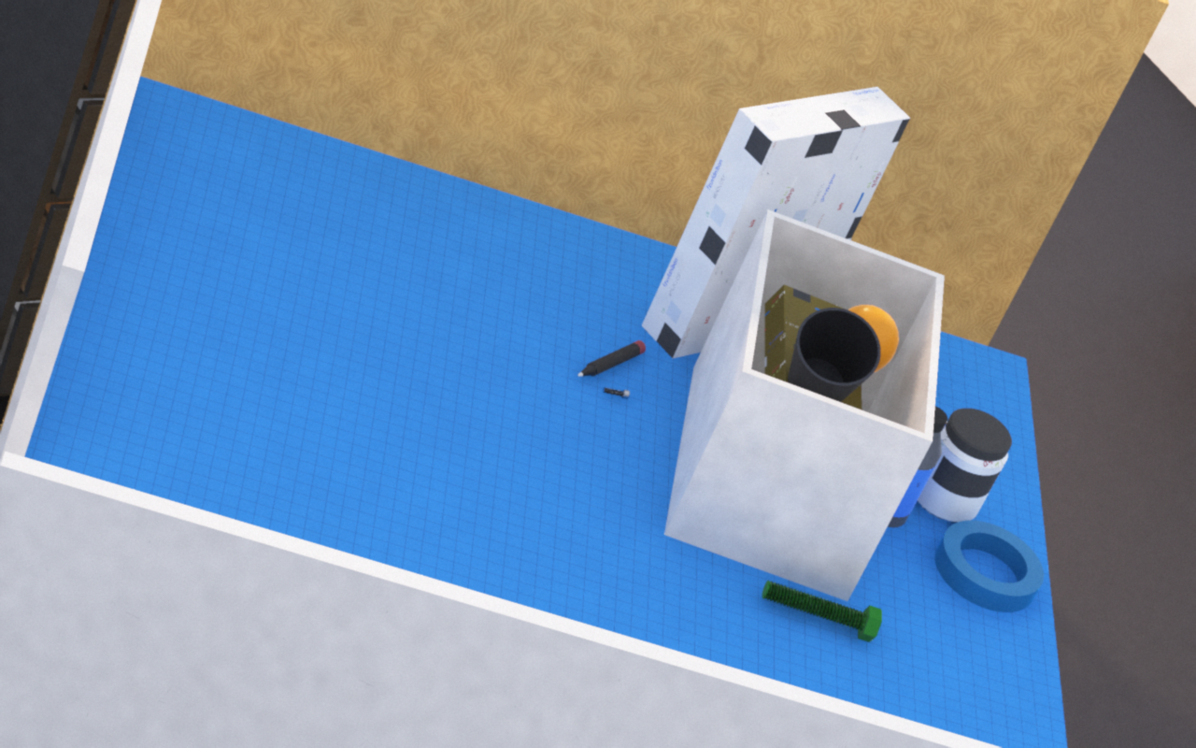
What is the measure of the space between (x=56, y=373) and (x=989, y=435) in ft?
3.224

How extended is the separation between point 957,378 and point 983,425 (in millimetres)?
253

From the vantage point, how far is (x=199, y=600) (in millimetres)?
3042

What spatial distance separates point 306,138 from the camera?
3.748 metres

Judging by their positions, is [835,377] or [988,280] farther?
[988,280]

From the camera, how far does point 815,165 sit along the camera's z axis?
357.7cm

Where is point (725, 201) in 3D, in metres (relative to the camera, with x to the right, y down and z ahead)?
(0.134, -0.181, 3.561)

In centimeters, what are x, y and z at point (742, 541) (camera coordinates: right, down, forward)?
(14.6, 16.9, 341.4)

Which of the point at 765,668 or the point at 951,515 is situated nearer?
the point at 765,668

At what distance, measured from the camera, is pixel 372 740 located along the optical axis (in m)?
3.135

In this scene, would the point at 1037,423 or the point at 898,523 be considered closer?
the point at 898,523

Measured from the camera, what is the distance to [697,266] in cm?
360.9

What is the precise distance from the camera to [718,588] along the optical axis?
338.3cm

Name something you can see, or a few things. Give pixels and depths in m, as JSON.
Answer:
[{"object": "cup", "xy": [833, 353], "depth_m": 3.445}]

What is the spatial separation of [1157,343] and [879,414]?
7.224 ft

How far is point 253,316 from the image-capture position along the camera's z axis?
3.465 meters

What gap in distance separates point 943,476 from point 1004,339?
1992 millimetres

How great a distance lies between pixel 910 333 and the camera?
3.582 metres
